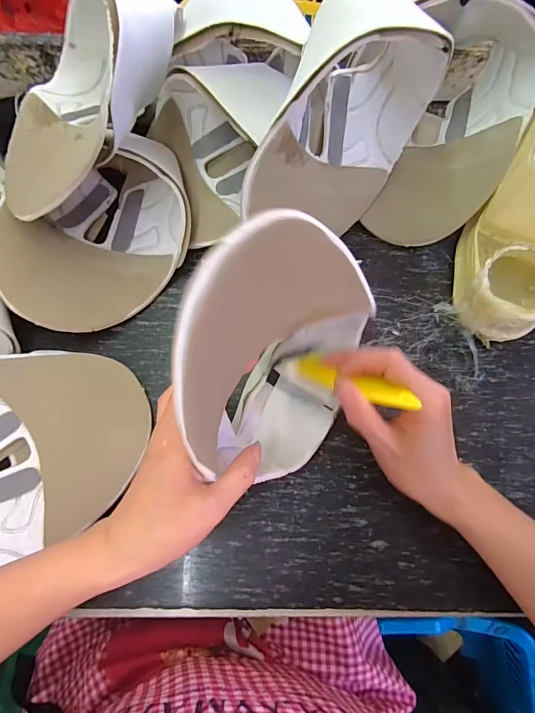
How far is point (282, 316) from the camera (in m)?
0.218
